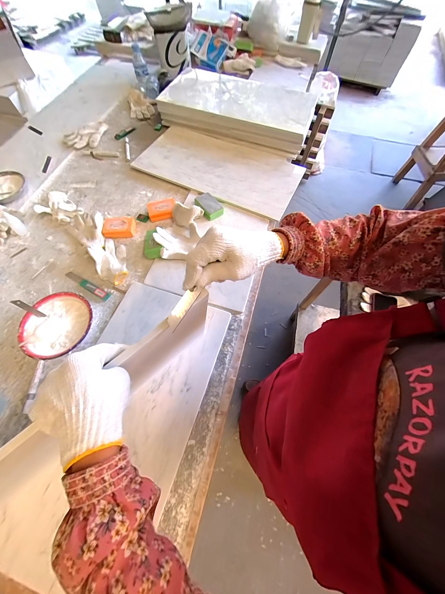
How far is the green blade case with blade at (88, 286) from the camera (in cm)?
66.5
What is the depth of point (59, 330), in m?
0.568
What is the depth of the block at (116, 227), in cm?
75.0
